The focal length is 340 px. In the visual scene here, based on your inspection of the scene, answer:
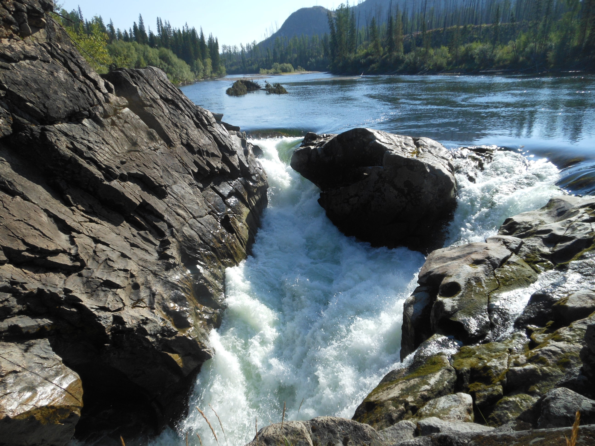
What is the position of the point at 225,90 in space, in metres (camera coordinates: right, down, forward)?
(-13.65, -25.14, 63.56)

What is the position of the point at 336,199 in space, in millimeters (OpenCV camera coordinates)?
(1690, -1026, 14477)

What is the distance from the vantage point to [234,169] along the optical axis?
14078 mm

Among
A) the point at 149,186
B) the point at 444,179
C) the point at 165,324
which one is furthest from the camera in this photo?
the point at 444,179

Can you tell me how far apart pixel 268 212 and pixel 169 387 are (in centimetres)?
907

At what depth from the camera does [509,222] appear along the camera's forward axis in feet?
32.7

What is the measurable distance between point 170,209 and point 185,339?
398 centimetres

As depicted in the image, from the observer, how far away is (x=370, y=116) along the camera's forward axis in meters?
29.1

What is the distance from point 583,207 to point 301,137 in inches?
624

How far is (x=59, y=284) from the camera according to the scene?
675 centimetres

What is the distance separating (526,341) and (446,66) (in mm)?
75769

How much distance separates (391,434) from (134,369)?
5764 millimetres

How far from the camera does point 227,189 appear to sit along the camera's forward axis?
13148 millimetres

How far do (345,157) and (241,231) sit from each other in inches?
223

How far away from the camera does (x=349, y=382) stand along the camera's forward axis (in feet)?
25.3

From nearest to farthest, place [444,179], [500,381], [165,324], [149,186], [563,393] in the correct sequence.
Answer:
[563,393], [500,381], [165,324], [149,186], [444,179]

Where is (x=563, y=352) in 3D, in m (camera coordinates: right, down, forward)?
(3.89, 1.89, 4.90)

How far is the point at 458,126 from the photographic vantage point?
22359 mm

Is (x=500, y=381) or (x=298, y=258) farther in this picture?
(x=298, y=258)

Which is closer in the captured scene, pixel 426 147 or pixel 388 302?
pixel 388 302

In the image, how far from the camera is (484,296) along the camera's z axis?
7020mm

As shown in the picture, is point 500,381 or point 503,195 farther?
point 503,195

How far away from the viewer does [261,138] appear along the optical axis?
2298 centimetres
